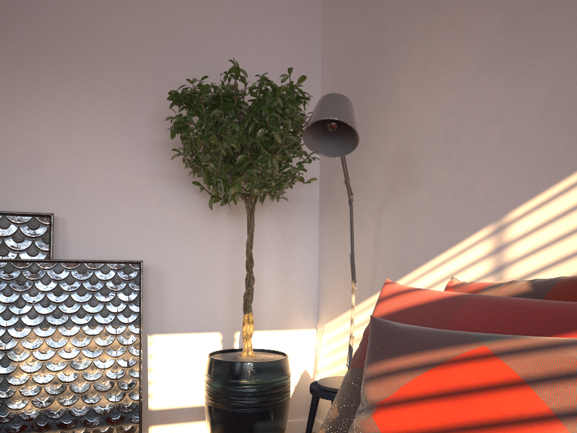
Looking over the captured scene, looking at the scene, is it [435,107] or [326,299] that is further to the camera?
[326,299]

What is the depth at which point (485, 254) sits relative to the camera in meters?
2.05

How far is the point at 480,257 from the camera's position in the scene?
2071 mm

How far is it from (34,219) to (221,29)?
148cm

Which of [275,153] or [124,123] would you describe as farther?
[124,123]

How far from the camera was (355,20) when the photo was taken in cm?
308

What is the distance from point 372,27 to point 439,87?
28.6 inches

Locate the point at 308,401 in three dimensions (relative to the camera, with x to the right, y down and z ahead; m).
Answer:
(0.12, 1.11, 3.29)

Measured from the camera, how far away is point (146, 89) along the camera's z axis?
305cm

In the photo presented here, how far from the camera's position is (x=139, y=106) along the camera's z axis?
119 inches

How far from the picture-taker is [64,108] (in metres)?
2.88

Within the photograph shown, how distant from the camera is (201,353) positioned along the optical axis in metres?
3.06

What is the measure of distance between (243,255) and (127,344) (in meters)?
0.83

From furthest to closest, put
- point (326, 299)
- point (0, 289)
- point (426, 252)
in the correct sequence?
point (326, 299) → point (0, 289) → point (426, 252)

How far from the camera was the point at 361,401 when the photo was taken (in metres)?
1.24

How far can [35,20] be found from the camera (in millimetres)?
2863

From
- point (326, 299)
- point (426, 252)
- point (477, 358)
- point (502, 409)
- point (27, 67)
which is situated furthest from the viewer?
point (326, 299)

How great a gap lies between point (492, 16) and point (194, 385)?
2300 millimetres

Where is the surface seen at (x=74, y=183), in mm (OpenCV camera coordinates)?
(-1106, -167, 2874)

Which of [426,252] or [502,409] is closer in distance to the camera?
[502,409]

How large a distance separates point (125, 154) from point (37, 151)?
1.42 ft

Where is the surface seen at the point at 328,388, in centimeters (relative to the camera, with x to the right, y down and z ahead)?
(17, 72, 229)

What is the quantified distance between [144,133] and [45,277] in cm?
92
